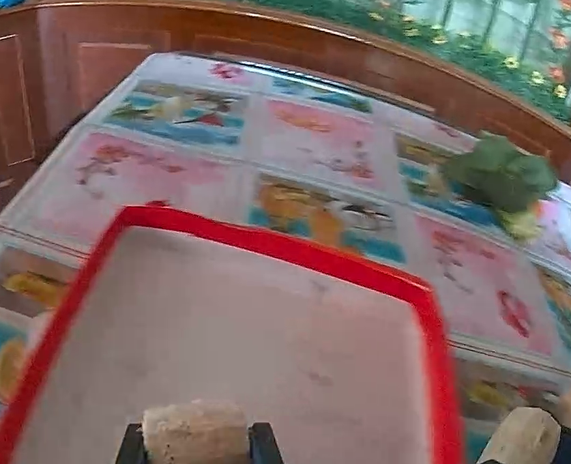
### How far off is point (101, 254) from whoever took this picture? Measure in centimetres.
That's 21.4 centimetres.

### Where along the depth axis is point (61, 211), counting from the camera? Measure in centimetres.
The depth is 25.2 centimetres.

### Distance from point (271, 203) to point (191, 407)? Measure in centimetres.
approx 23.2 centimetres

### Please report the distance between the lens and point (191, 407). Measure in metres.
Roughly 0.102 metres from the viewpoint.

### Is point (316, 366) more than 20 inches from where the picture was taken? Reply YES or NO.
NO.

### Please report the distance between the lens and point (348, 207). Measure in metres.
Approximately 0.347 metres.

